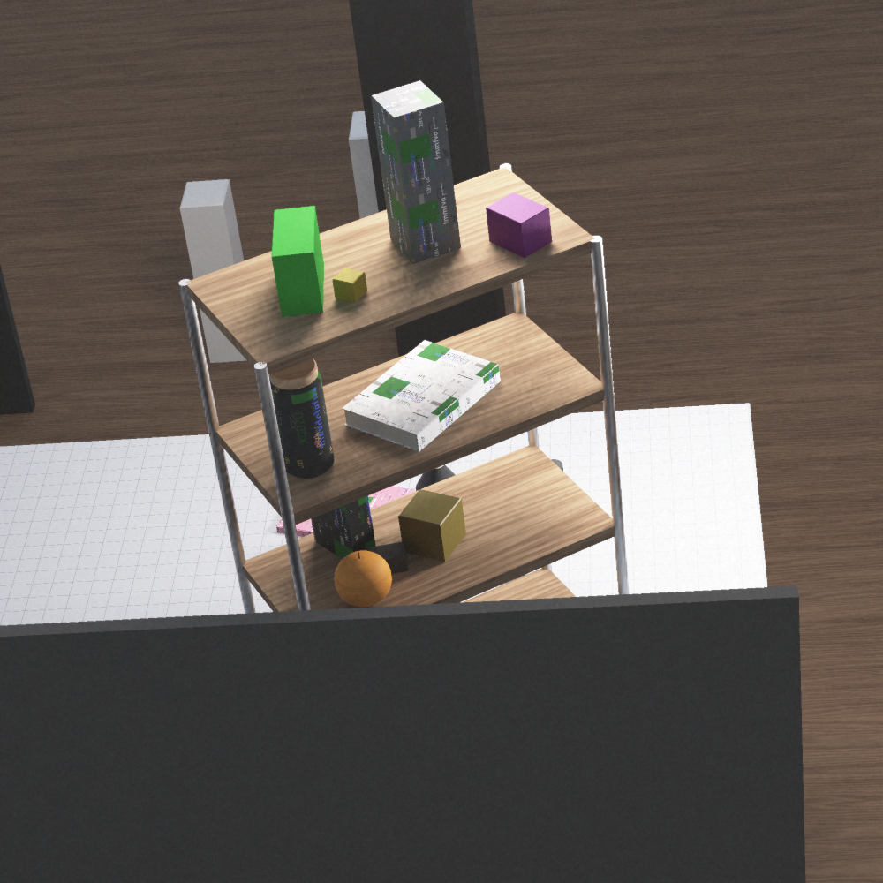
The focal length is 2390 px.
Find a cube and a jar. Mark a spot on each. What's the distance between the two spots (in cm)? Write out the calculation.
Cube: pixel (350, 285), depth ≈ 289.6 cm
Jar: pixel (302, 420), depth ≈ 295.2 cm
Offset in the image plane ≈ 17.5 cm
Depth offset = 295.2 − 289.6 = 5.6 cm
Straight-line distance = √(offset in the image plane² + depth offset²) = √(17.5² + 5.6²) = 18.4 cm
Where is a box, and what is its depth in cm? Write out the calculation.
Location: (298, 261)
Edges: (292, 209), (303, 313)
Size in pixels = √((303 − 292)² + (313 − 209)²) = 105 px
True size ≈ 13.5 cm
Depth = focal length × true size / size in pixels = 2390 × 13.5 / 105 = 307.3 cm
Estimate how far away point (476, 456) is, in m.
3.810
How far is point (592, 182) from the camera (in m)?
6.356
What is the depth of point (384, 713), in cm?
282.1
